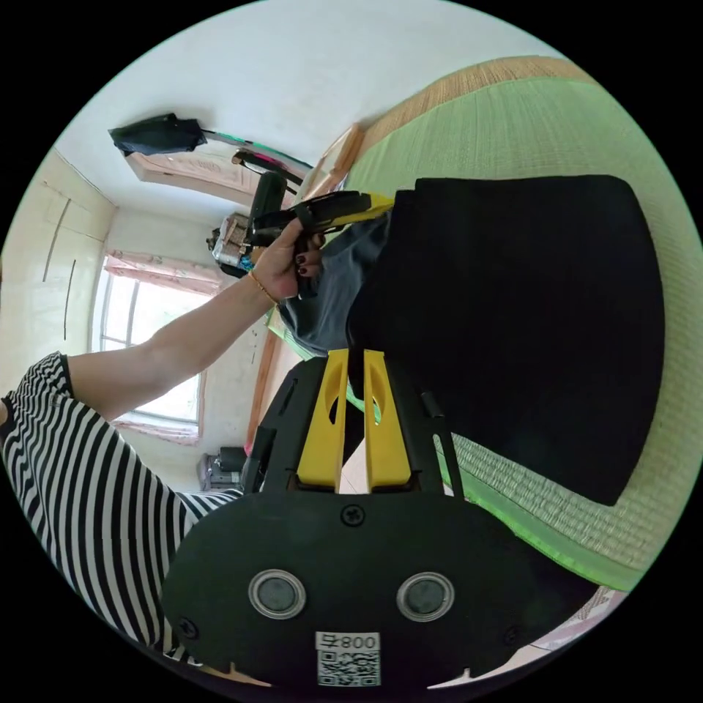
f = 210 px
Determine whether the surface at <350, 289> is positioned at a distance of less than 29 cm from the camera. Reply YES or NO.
NO
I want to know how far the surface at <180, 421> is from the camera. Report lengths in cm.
It's 288.8 cm away.
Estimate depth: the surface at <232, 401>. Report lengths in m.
I'd estimate 3.241 m.
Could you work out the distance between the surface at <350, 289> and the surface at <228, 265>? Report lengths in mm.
It comes to 2940 mm.
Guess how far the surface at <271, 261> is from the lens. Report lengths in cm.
About 22.3 cm from the camera.
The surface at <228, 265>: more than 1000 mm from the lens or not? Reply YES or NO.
YES
